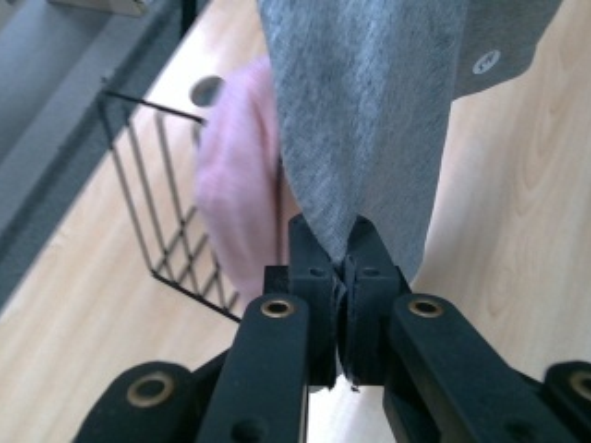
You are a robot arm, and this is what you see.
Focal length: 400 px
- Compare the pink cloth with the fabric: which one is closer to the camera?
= fabric
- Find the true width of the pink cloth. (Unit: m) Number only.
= 0.049
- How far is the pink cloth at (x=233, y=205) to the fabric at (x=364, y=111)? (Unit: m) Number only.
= 0.164
